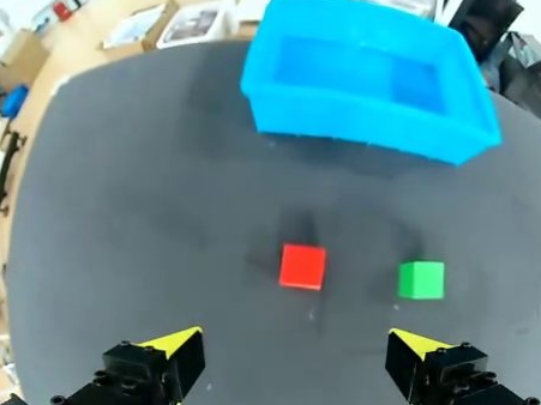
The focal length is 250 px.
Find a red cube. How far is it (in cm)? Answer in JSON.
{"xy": [304, 263], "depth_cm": 18.4}
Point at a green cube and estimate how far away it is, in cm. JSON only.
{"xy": [421, 278], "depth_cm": 18.5}
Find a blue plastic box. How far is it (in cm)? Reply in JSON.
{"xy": [358, 71], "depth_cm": 23.9}
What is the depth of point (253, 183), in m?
0.219
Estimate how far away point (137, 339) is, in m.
0.197
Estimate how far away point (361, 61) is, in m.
0.240
